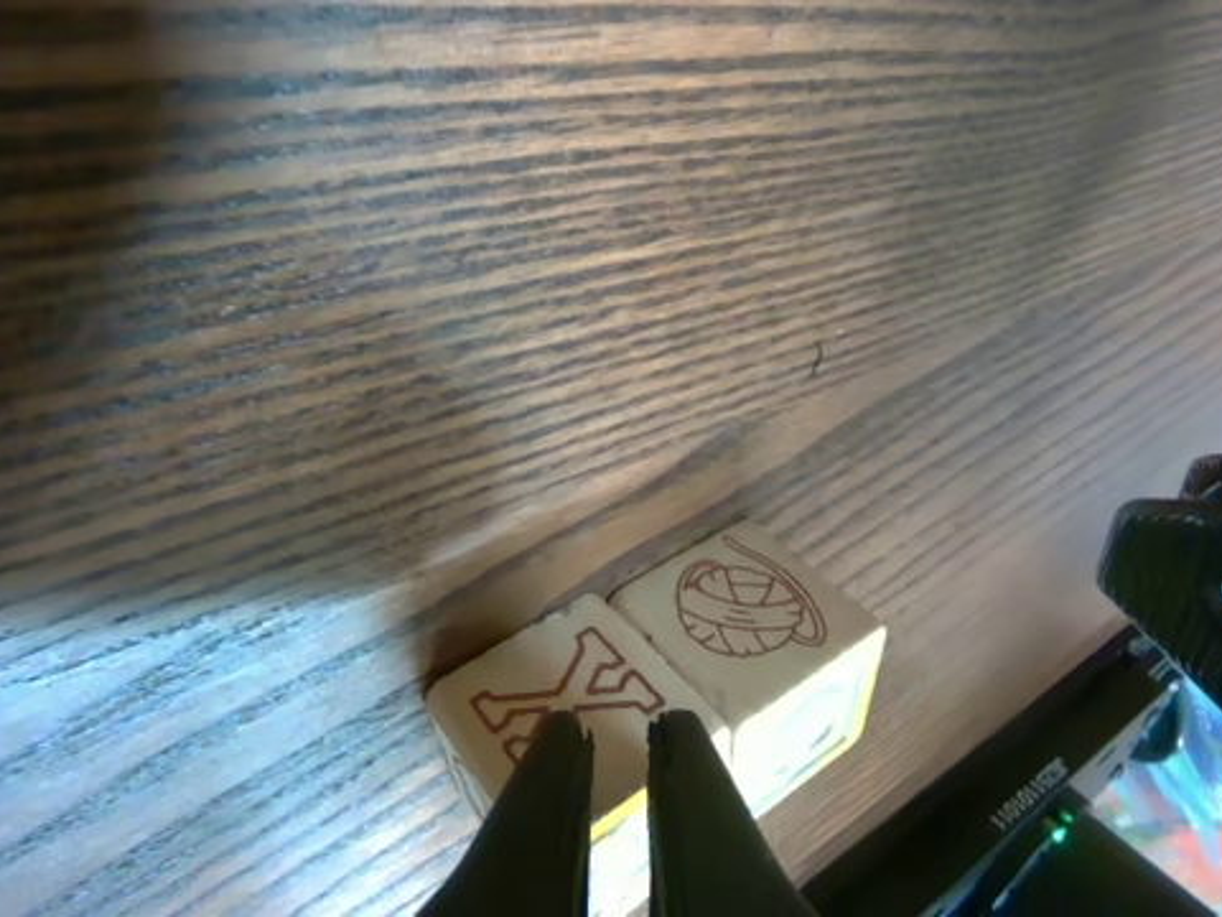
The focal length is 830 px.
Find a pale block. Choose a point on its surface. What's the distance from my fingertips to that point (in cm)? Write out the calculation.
Where the fingertips would meet: pixel (602, 753), depth ≈ 9.5 cm
Pale block: pixel (757, 632), depth ≈ 12.1 cm
Forward = object depth - fingertip depth = 12.1 - 9.5 = 2.6 cm
Right of the fingertips ≈ 2.2 cm
Down from the fingertips ≈ -0.9 cm
Total distance = √(forward² + right² + down²) = √(2.6² + 2.2² + (-0.9)²) = 3.5 cm
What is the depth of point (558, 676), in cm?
11.4
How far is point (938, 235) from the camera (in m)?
0.133
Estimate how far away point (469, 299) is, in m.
0.088
